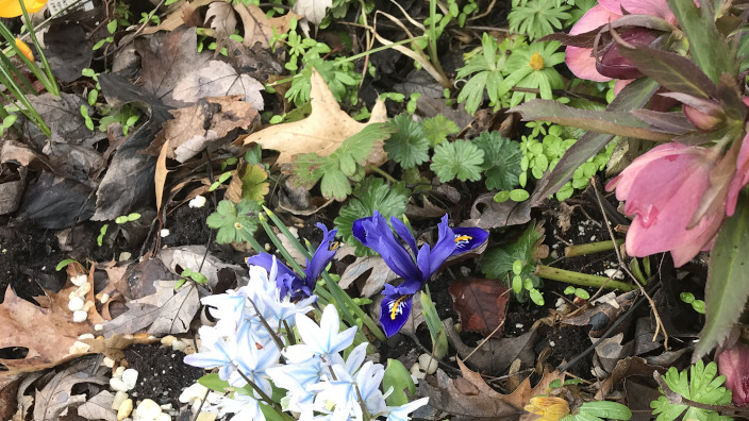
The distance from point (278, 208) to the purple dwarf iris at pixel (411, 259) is 4 in.
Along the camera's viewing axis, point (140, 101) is 19 in out.
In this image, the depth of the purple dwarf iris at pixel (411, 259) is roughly 15 in.
